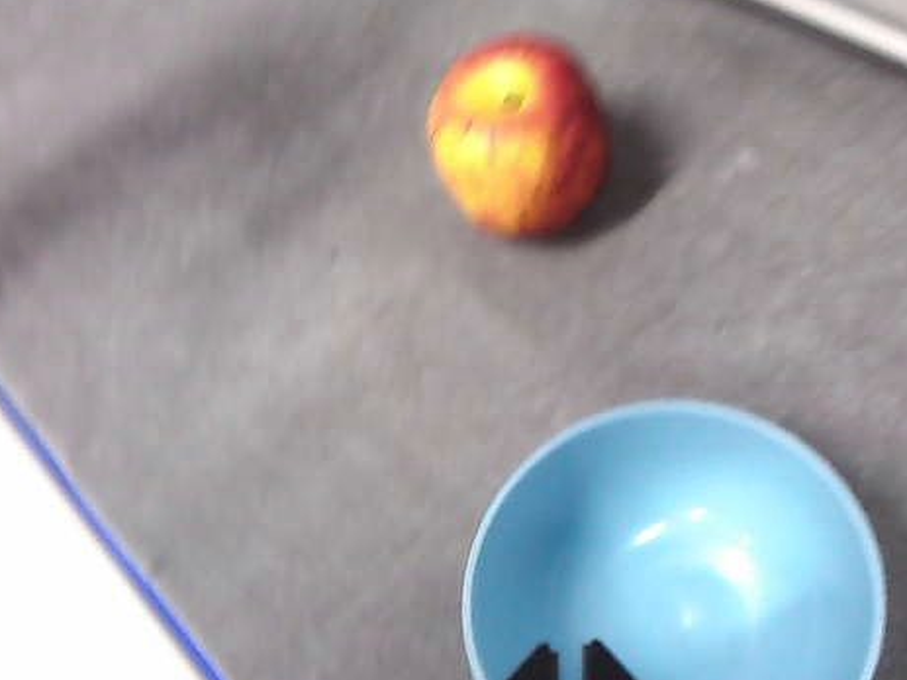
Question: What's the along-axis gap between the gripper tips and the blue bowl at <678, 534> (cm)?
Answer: 17.5 cm

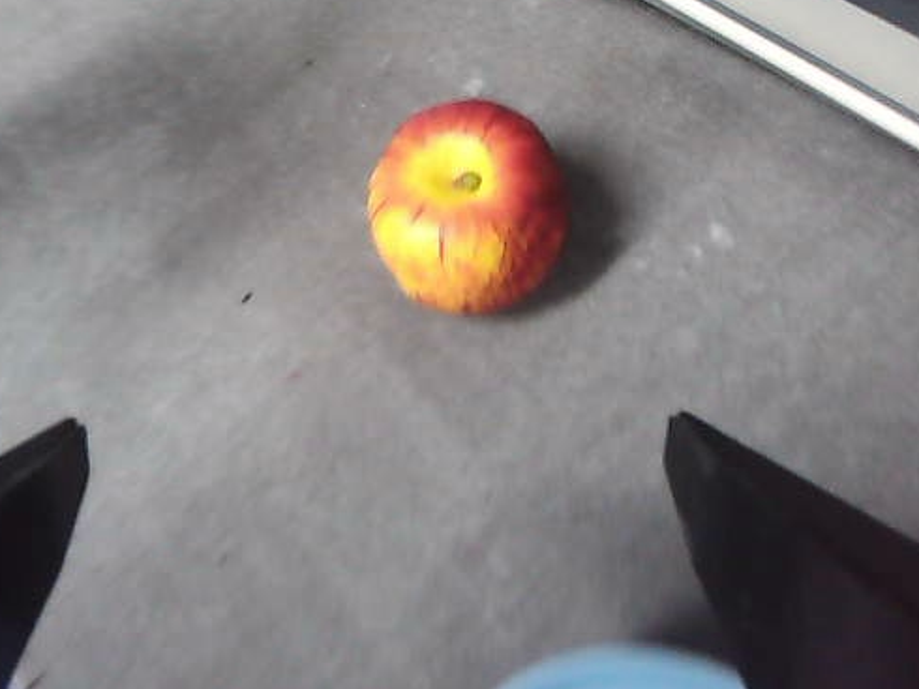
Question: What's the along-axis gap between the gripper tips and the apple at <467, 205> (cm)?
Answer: 16.1 cm

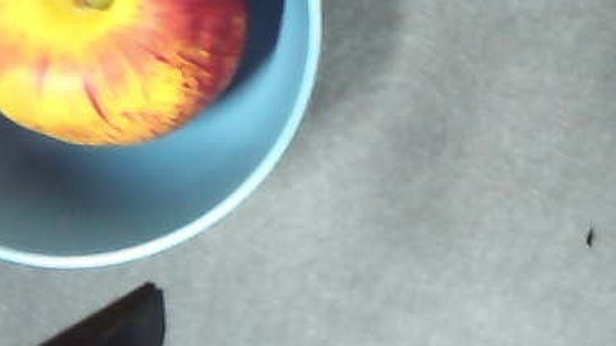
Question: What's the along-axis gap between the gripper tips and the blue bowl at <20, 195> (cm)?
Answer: 7.8 cm

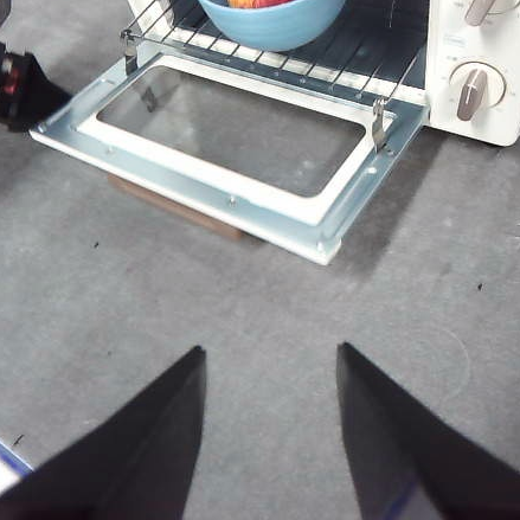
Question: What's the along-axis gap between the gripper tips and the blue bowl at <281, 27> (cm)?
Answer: 28.8 cm

